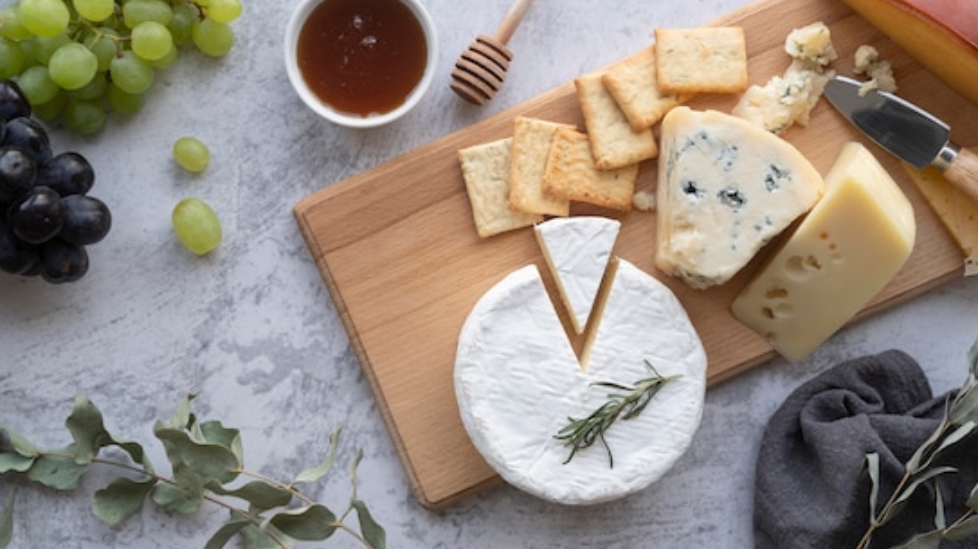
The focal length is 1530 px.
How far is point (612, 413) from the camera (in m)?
0.769
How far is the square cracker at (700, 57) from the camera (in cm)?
79.4
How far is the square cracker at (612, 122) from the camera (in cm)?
79.4
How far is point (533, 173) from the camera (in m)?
0.793
